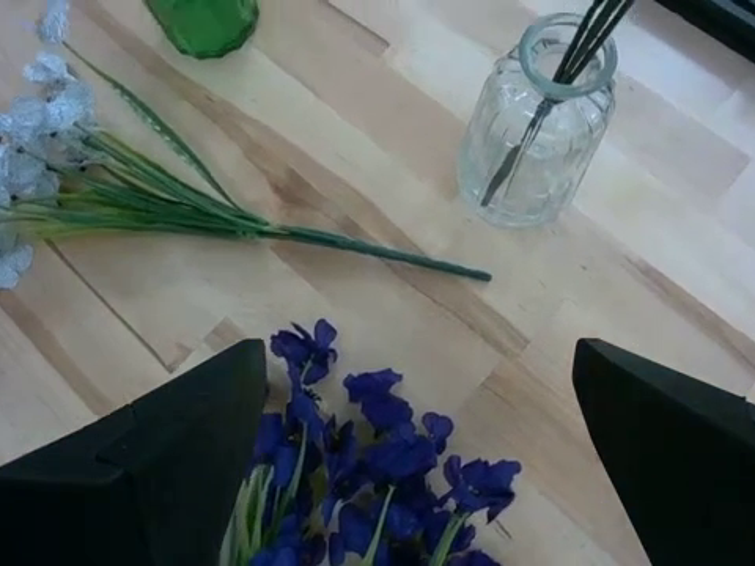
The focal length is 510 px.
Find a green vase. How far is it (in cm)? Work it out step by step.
Pixel: (206, 25)
Endpoints: (164, 29), (254, 29)
Span in pixels = 254 - 164 = 90 px
True span ≈ 5.4 cm
Depth = focal length · true span / span in pixels = 510 · 5.4 / 90 = 30.6 cm
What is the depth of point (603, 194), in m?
0.29
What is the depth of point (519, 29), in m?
0.32
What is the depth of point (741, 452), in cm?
6.4
